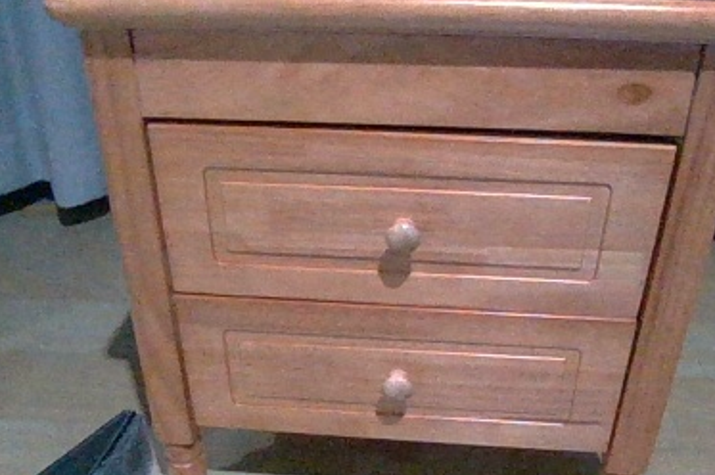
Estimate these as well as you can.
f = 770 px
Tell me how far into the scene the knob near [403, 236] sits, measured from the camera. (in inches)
It's roughly 21.8 in from the lens.
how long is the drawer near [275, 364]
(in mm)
I'd say 353 mm.
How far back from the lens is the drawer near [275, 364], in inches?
Around 24.8 in.
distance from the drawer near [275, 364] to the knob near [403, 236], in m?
~0.163 m
